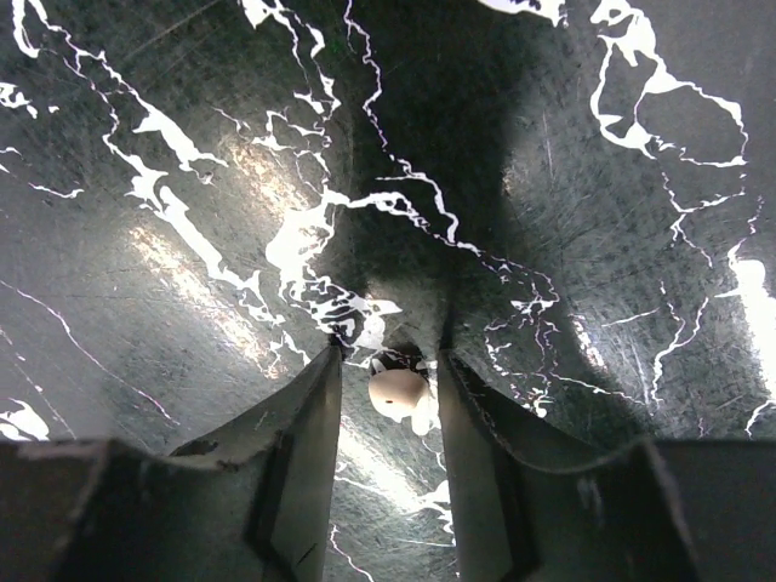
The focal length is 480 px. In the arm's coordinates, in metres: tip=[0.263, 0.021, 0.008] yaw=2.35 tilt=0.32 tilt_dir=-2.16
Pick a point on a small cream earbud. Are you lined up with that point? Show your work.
Small cream earbud: at (399, 388)
Going straight down, the gripper lands at: (387, 354)
Error right in the image ≈ 0.004 m
Error up in the image ≈ -0.008 m
Image right, in the arm's axes = (cos(yaw), sin(yaw)) = (cos(2.35), sin(2.35)) = (-0.703, 0.711)
Image up, in the arm's axes = (-sin(yaw), cos(yaw)) = (-0.711, -0.703)
Move = error right · image right + error up · image up = 0.004 · (-0.703, 0.711) + (-0.008) · (-0.711, -0.703) = (0.003, 0.008) m
New position = tip + move = (0.263, 0.021) + (0.003, 0.008) = (0.266, 0.029) m
Distance to move = √(0.003² + 0.008²) = 0.009 m
Lined up (within 0.02 m)? 0.009 < 0.02, so yes
